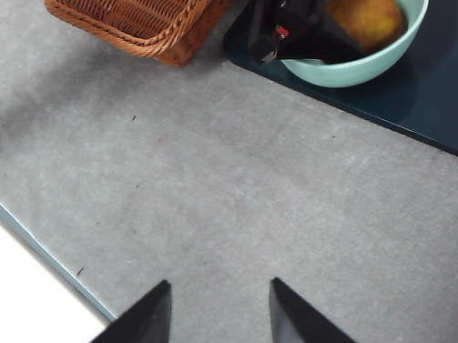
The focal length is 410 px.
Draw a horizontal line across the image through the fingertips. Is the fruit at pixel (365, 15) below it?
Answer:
No.
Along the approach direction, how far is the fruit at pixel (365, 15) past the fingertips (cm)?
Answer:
23.4 cm.
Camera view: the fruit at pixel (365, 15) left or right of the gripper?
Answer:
Right, as far as I can tell.
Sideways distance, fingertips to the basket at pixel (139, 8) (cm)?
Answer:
Something like 8.8 cm left.
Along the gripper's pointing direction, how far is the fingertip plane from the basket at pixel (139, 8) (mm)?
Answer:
About 401 mm along the axis.
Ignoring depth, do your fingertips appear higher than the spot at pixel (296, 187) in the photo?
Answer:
No.
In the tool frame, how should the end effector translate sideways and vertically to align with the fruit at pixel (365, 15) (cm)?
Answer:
Go 11.0 cm right and 8.5 cm up.
